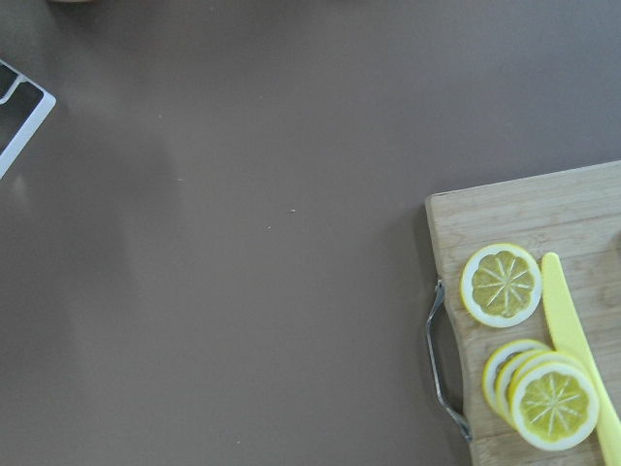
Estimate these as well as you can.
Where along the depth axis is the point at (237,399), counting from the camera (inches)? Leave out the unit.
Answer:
13.2
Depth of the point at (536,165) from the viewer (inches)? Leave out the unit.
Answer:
13.7
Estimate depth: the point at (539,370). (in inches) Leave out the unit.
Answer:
11.9
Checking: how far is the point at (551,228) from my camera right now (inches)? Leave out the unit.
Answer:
12.9
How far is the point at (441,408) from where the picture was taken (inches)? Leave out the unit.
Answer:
13.1
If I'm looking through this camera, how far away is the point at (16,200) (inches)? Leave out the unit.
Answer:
13.6
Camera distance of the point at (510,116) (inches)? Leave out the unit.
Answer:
13.8
